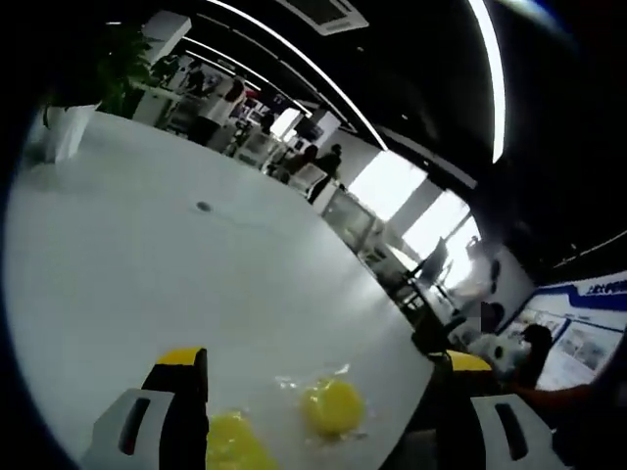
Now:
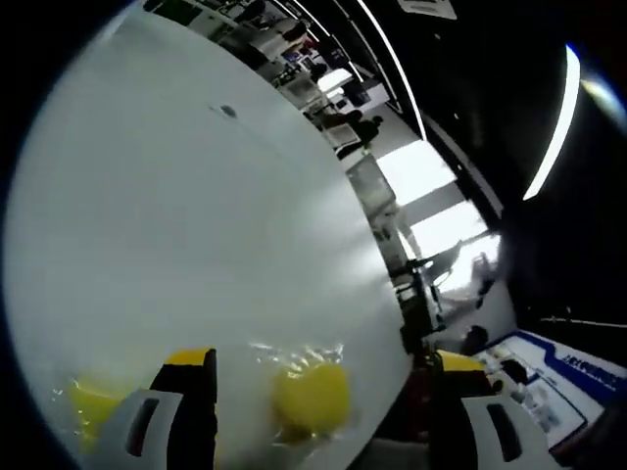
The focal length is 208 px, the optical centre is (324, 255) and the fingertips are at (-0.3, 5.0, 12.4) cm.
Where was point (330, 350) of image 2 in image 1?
[339, 370]
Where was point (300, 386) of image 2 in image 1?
[319, 403]
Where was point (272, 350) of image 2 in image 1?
[292, 381]
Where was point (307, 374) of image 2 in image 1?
[321, 392]
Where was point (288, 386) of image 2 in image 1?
[311, 405]
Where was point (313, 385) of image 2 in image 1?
[327, 400]
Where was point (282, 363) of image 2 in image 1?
[303, 388]
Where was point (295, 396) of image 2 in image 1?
[317, 411]
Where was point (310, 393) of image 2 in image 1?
[327, 407]
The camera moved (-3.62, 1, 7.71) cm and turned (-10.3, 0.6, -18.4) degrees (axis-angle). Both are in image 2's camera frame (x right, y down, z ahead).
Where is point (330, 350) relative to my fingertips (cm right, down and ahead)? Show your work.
Match in image 1: (339, 370)
Lens distortion: too large to triangulate
Depth ≈ 26.4 cm
Right of the camera ≈ 0.9 cm
Down from the camera ≈ 12.9 cm
From the fingertips = (right, down, depth) - fingertips = (0.9, 12.9, 26.4) - (-0.3, 5.0, 12.4) = (1.2, 7.9, 14.0) cm
Between the fingers? no
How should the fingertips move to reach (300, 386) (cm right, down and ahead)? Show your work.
Match in image 1: (319, 403)
Lens distortion: too large to triangulate
Depth ≈ 14.9 cm
Right of the camera ≈ -2.0 cm
Down from the camera ≈ 11.0 cm
From the fingertips = (right, down, depth) - fingertips = (-2.0, 11.0, 14.9) - (-0.3, 5.0, 12.4) = (-1.7, 6.0, 2.5) cm
Between the fingers? no
